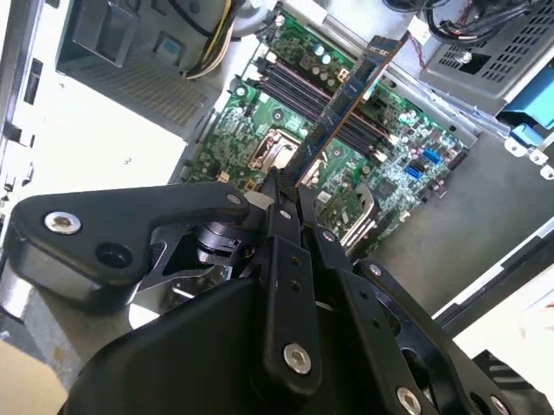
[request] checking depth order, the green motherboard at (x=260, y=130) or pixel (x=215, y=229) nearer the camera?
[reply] Pixel (x=215, y=229)
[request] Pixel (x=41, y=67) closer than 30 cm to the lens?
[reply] Yes
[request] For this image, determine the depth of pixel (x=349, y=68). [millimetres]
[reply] Around 322 mm
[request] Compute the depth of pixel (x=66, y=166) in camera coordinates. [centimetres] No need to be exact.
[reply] Around 22 cm
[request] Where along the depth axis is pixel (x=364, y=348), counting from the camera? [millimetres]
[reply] Around 72 mm
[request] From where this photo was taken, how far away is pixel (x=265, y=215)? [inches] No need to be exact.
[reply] Around 5 in
